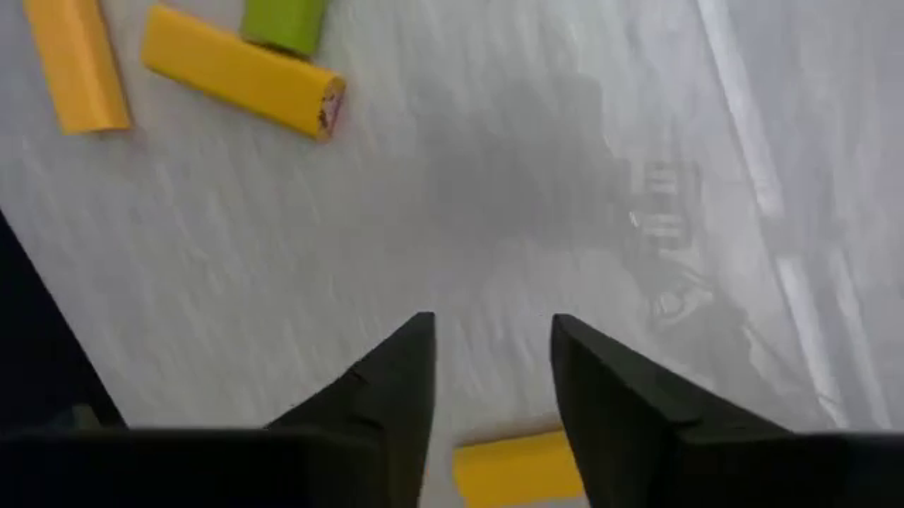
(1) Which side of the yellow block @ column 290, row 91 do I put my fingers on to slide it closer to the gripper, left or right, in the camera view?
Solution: left
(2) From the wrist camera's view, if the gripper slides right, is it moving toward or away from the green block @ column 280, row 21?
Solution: away from
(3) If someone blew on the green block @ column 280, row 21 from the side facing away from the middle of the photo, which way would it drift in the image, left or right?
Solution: right
